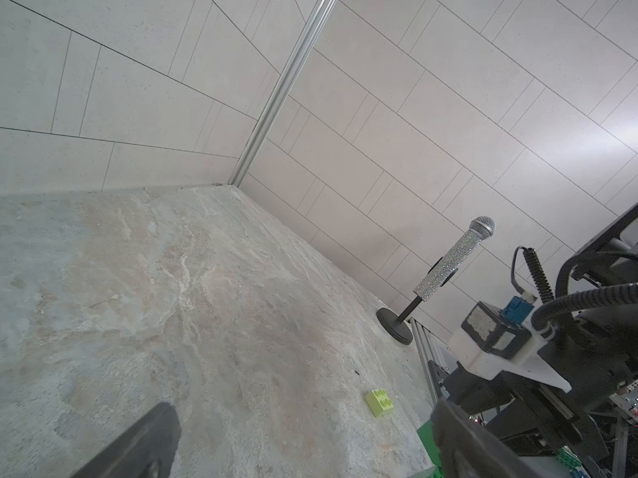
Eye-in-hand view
sideways move to the green brick @ (377, 398): 10.2 centimetres right
gripper advance to level with the green brick @ (377, 398): 21.5 centimetres
